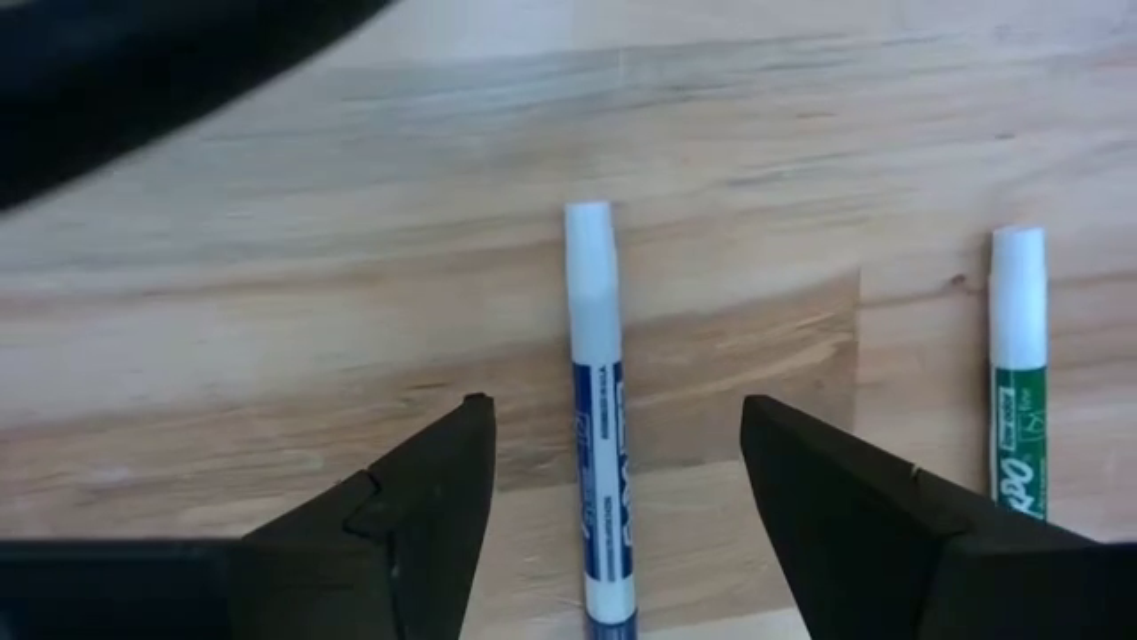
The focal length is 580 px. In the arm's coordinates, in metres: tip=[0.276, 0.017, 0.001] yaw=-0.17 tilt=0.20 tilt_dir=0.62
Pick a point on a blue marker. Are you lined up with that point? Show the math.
Blue marker: pixel (599, 516)
Going straight down, the gripper lands at: (620, 417)
Error right in the picture ≈ -0.003 m
Error up in the picture ≈ -0.022 m
Picture right, in the arm's axes = (cos(yaw), sin(yaw)) = (cos(-0.17), sin(-0.17)) = (0.986, -0.169)
Picture up, in the arm's axes = (-sin(yaw), cos(yaw)) = (0.169, 0.986)
Move = error right * picture right + error up * picture up = -0.003 * (0.986, -0.169) + (-0.022) * (0.169, 0.986) = (-0.007, -0.021) m
Goal = tip + move = (0.276, 0.017) + (-0.007, -0.021) = (0.269, -0.004) m
Distance to move = sqrt((-0.007)^2 + (-0.021)^2) = 0.022 m
Lined up (within 0.02 m)? 0.022 >= 0.02, so no
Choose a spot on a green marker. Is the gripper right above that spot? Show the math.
Green marker: pixel (1018, 400)
Going straight down, the gripper lands at: (620, 417)
Error right in the picture ≈ 0.090 m
Error up in the picture ≈ -0.001 m
Picture right, in the arm's axes = (cos(yaw), sin(yaw)) = (cos(-0.17), sin(-0.17)) = (0.986, -0.169)
Picture up, in the arm's axes = (-sin(yaw), cos(yaw)) = (0.169, 0.986)
Move = error right * picture right + error up * picture up = 0.090 * (0.986, -0.169) + (-0.001) * (0.169, 0.986) = (0.089, -0.016) m
Goal = tip + move = (0.276, 0.017) + (0.089, -0.016) = (0.365, 0.001) m
Distance to move = sqrt(0.089^2 + (-0.016)^2) = 0.090 m
Lined up (within 0.02 m)? 0.090 >= 0.02, so no
